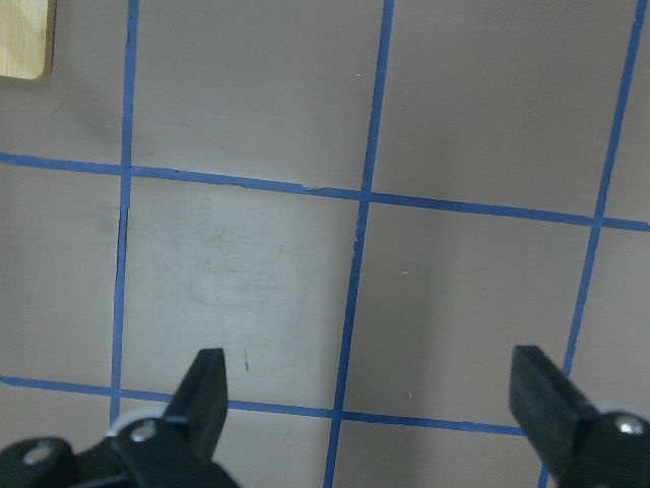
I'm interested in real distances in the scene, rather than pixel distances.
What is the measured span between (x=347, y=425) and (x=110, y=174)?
0.355 m

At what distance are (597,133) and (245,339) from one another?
1.338 feet

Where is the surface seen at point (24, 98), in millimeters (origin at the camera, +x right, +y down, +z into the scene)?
(-296, -138, 453)

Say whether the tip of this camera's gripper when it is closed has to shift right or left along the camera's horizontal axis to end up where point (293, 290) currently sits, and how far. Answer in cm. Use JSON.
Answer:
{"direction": "left", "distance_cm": 5.3}

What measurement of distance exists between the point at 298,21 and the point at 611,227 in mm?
370

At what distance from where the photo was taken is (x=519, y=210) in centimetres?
47.5

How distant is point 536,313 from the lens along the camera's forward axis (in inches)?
19.39

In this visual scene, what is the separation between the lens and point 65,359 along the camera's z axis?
0.495m

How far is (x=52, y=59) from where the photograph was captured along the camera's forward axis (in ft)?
1.468

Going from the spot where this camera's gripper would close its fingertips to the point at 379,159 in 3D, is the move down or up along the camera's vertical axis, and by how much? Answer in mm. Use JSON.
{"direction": "up", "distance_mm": 120}

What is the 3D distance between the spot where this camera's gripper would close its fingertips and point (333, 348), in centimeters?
34.4

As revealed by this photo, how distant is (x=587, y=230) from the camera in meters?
0.479

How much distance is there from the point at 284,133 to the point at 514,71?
22.8cm

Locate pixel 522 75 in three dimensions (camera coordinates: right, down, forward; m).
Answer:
(0.181, -0.160, 0.455)

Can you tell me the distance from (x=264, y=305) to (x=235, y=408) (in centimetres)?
11.8

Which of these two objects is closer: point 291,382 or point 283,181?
point 283,181

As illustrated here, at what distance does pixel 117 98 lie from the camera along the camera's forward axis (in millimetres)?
454

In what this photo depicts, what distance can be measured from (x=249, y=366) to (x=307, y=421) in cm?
8.7

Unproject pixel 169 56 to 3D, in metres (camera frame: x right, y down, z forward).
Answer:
(-0.155, -0.176, 0.448)

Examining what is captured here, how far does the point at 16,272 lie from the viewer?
480 millimetres

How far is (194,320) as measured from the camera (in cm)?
48.9

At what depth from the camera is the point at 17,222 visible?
0.472 meters

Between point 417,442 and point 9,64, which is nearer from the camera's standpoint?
point 9,64

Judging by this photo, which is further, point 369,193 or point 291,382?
point 291,382

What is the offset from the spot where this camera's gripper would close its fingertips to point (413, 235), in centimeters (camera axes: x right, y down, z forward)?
(7.0, -4.6, 31.9)
